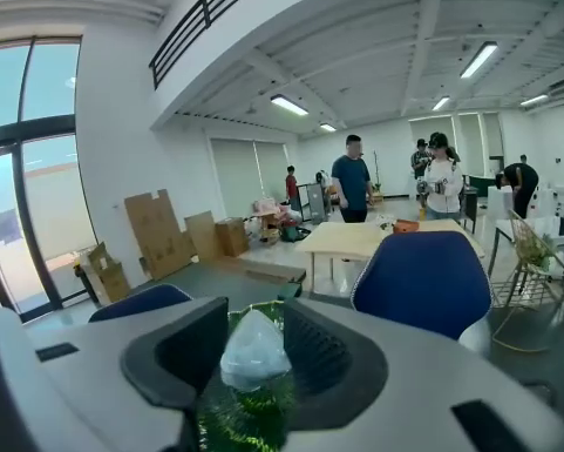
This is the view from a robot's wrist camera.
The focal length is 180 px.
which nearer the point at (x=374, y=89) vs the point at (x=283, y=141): The point at (x=374, y=89).
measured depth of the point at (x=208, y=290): 1.96m.
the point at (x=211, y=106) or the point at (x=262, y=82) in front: The point at (x=262, y=82).
